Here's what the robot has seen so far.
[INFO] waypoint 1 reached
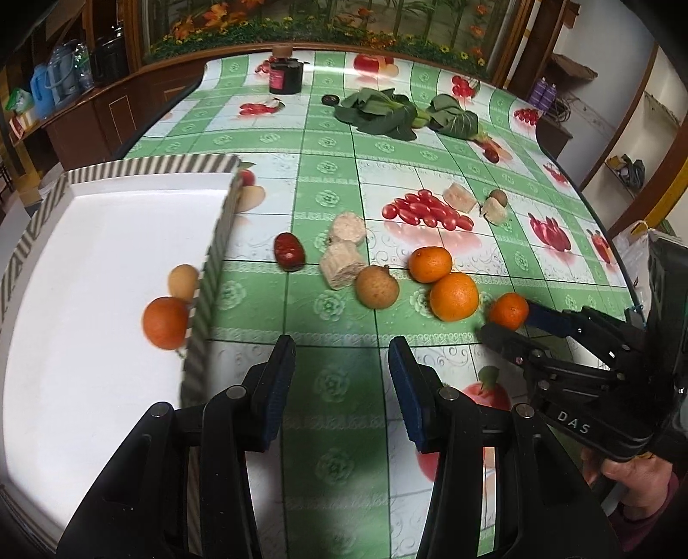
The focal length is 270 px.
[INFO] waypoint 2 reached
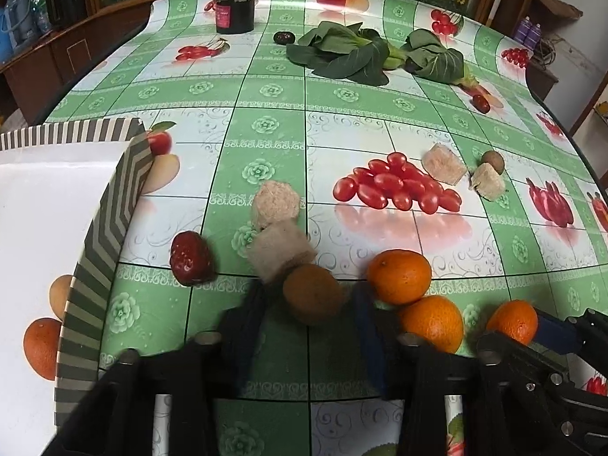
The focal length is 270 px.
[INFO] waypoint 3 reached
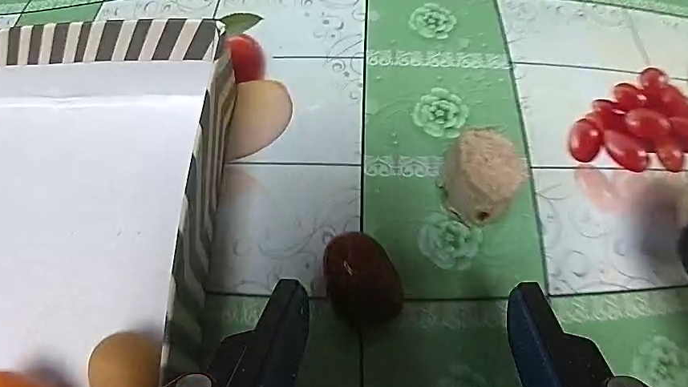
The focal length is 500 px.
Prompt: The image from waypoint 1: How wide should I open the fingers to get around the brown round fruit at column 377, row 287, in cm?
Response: Best guess: 3 cm.

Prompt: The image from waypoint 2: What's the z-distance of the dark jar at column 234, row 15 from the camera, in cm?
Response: Around 28 cm.

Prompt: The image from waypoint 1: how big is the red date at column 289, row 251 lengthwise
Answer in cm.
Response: I'd guess 3 cm.

